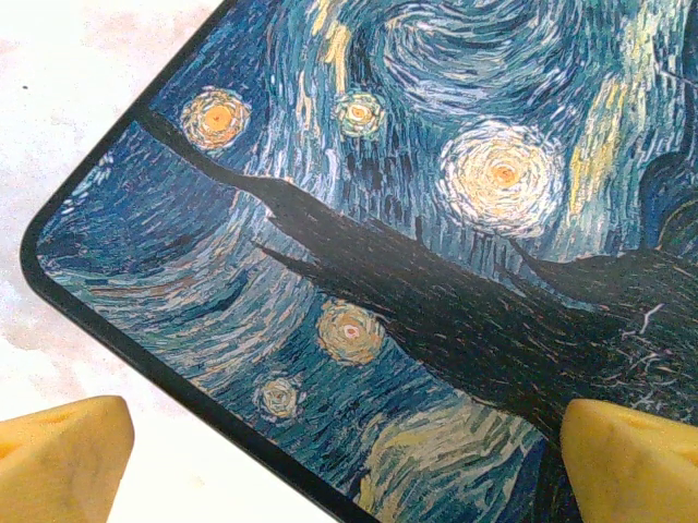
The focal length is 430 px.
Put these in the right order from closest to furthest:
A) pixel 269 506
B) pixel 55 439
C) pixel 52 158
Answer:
pixel 55 439, pixel 269 506, pixel 52 158

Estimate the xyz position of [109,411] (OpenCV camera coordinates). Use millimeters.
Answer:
(-48, 30, 87)

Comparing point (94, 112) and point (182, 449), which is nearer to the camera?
point (182, 449)

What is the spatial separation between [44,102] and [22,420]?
184 millimetres

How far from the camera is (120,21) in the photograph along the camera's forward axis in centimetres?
21.3

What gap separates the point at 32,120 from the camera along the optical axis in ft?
0.660

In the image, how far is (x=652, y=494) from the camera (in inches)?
2.68

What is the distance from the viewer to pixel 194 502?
0.168 m

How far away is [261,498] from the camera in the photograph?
0.169 metres

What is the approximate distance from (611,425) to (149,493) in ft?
0.547

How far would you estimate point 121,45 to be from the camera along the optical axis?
0.210 meters

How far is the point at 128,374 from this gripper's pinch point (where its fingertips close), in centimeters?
12.4

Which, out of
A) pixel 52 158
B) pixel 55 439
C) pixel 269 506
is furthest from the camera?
pixel 52 158

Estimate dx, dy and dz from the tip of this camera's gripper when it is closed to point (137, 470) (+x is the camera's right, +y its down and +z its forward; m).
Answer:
(-0.083, 0.048, 0.077)

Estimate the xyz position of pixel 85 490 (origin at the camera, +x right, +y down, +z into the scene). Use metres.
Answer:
(-0.048, 0.043, 0.080)

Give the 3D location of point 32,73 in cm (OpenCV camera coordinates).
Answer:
(-15.0, -9.3, 20.6)

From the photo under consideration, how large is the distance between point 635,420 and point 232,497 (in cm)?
14.7

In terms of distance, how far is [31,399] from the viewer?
176 mm

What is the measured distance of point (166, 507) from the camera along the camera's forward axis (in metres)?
0.168

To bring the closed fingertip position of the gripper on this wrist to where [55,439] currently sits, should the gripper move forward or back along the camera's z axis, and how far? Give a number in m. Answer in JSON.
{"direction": "back", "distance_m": 0.022}

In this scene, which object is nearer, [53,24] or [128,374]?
[128,374]

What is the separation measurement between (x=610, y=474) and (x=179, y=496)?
155 mm

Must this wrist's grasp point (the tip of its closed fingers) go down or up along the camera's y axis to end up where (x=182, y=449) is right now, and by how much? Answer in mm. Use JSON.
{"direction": "down", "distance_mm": 40}

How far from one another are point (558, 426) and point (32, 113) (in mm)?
248

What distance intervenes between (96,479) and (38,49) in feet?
0.719

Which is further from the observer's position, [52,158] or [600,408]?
[52,158]

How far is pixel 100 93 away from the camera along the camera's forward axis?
0.204 meters
